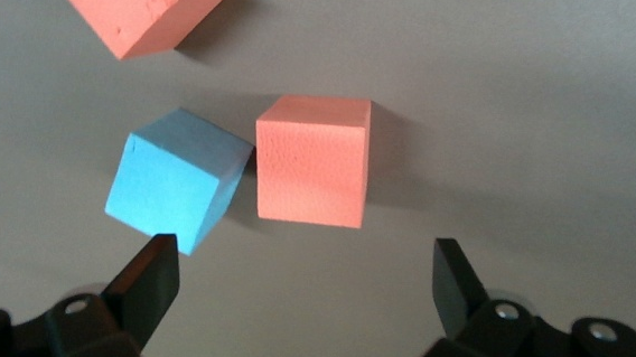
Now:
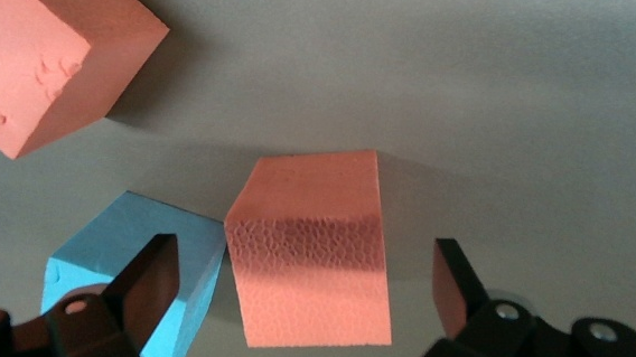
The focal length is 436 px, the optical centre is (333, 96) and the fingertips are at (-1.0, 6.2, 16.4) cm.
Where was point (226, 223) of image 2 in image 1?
[257, 124]
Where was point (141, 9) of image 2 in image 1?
out of view
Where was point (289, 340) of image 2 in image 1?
[288, 216]
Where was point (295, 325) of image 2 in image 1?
[293, 204]
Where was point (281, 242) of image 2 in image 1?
[293, 141]
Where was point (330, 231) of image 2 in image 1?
[329, 138]
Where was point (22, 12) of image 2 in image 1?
out of view
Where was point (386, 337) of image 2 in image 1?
[357, 223]
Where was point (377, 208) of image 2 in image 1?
[365, 132]
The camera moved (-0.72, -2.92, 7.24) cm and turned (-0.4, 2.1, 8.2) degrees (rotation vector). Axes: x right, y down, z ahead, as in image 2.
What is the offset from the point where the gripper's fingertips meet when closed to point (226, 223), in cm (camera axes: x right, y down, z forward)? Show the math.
Same point in image 1: (257, 124)
Lens distortion: small
Corrected for the turn = (257, 124) rotated by (0.4, -2.1, -8.2) degrees = (245, 133)
Disparity in y = 133 − 223 = -90 px
Pixels from centre = 133 − 96 = 37 px
Depth = (focal length × move down − pixels from centre × move ahead) / disparity = (436 × (-2.92) − 37 × 7.24) / (-90) = (-1273.12 − 267.88) / (-90) = -1541 / (-90) = 17.1 cm
Right of the camera = (x − centre x) × depth / focal length = (226 − 333) × 17.1 / 436 = -4.2 cm
Down from the camera = (y − centre y) × depth / focal length = (223 − 96) × 17.1 / 436 = 5.0 cm
From the fingertips = (right, down, depth) − fingertips = (-4.2, 5.0, 17.1) − (-1.0, 6.2, 16.4) = (-3.2, -1.2, 0.7) cm
Between the fingers? maybe
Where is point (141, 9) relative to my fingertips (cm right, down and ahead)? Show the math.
Same point in image 1: out of view, so can't triangulate
Estimated depth ≈ 20.1 cm
Right of the camera = (x − centre x) × depth / focal length = (141 − 333) × 20.1 / 436 = -8.9 cm
Down from the camera = (y − centre y) × depth / focal length = (9 − 96) × 20.1 / 436 = -4.0 cm
From the fingertips = (right, down, depth) − fingertips = (-8.9, -4.0, 20.1) − (-1.0, 6.2, 16.4) = (-7.9, -10.2, 3.7) cm
Between the fingers? no
